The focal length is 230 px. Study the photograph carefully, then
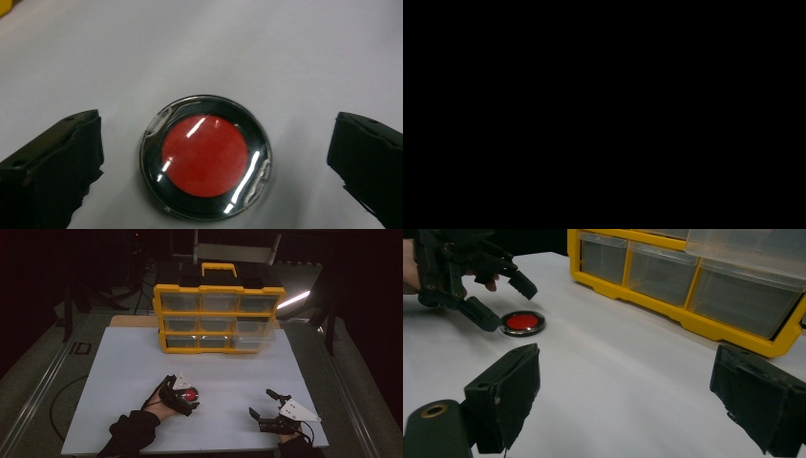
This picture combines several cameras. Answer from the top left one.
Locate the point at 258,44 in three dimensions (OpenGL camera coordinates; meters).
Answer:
(0.038, 0.047, -0.154)

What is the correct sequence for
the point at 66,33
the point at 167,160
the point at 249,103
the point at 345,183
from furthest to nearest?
the point at 66,33 → the point at 249,103 → the point at 167,160 → the point at 345,183

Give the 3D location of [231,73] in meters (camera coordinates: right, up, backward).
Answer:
(0.018, 0.026, -0.142)

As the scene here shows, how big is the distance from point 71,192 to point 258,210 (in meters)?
0.078

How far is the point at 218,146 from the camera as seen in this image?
0.111 m

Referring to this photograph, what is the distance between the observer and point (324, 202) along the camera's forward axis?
109 mm

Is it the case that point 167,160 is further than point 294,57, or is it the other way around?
point 294,57

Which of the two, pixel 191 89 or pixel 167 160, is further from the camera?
pixel 191 89

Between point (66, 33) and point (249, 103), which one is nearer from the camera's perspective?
point (249, 103)

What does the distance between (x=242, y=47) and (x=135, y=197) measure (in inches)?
4.35

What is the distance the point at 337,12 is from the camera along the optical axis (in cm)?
17.0

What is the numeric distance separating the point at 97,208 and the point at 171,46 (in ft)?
0.340

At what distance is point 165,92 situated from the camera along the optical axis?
0.134m

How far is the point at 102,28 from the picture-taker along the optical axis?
158 mm

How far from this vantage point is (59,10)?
166 millimetres

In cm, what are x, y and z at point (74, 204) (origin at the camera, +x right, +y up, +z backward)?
(-4.0, -2.8, -7.1)

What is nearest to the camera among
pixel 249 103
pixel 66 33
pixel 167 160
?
pixel 167 160

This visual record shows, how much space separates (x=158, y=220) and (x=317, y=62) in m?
0.131

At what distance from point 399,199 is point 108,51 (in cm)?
15.7

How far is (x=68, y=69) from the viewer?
14.1 cm

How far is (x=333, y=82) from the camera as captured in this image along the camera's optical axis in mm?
141

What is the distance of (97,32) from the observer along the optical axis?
15.7 cm

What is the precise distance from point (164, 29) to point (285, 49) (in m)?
0.083
